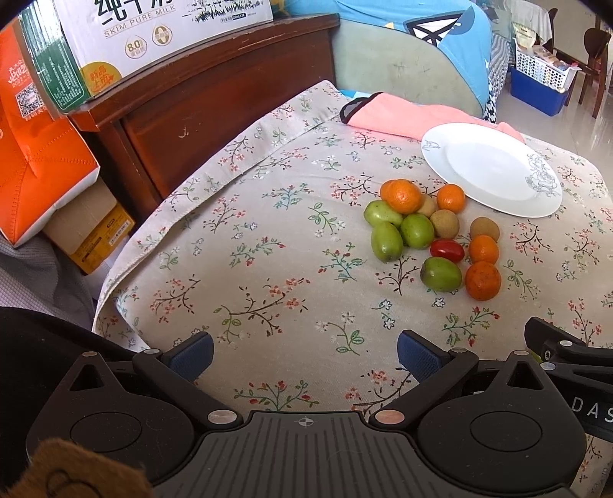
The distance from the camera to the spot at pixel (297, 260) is 0.260 m.
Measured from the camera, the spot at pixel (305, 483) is 0.040 m away.
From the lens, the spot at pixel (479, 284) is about 0.195 m away.
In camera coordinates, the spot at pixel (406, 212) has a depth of 0.240 m.
